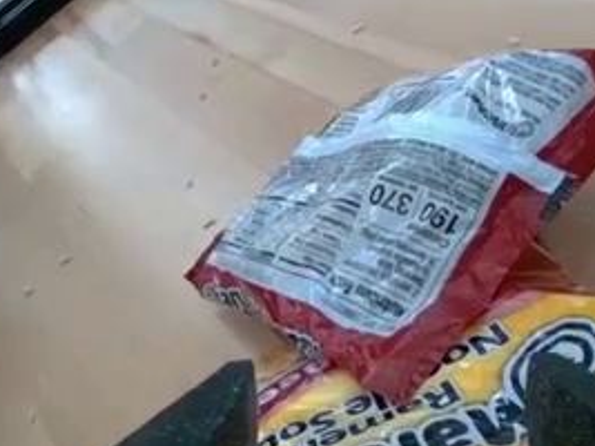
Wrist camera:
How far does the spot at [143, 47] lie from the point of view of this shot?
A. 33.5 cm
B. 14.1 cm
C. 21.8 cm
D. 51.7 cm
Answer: D
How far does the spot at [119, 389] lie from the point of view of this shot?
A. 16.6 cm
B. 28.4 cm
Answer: B
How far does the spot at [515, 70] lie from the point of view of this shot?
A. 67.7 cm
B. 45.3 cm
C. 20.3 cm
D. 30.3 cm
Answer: C
